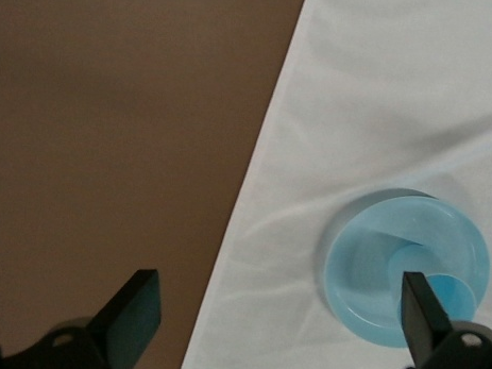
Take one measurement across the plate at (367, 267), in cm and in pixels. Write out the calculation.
True span ≈ 19.1 cm
Edges: (326, 301), (482, 236)
Apparent span = √((482 - 326)² + (301 - 236)²) = 169 px
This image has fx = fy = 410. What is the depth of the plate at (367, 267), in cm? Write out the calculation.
Distance = focal length × true span / apparent span = 410 × 19.1 / 169 = 46.3 cm
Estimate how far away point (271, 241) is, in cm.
46.0
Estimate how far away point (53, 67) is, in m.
0.417
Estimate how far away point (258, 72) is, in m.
0.423
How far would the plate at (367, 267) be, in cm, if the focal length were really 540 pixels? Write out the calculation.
Distance = focal length × true span / apparent span = 540 × 19.1 / 169 = 61.0 cm
